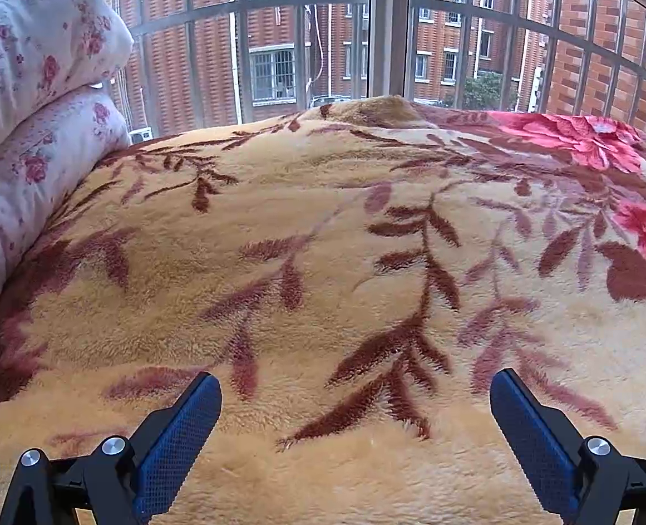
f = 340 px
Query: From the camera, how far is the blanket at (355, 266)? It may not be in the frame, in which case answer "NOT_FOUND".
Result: 22.7 cm.
